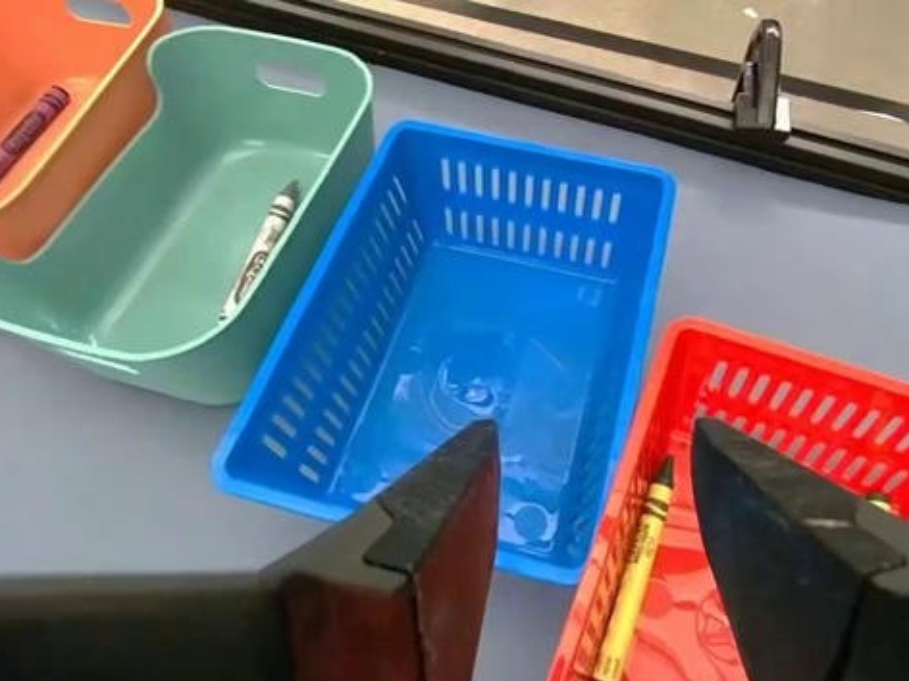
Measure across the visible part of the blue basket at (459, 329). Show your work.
Actual size ≈ 11.3 cm
Edge pixels: (303, 292), (641, 386)
Size in pixels = √((641 - 303)² + (386 - 292)²) = 351 px
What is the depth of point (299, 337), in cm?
20.1
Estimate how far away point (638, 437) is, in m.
0.18
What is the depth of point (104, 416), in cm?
24.4
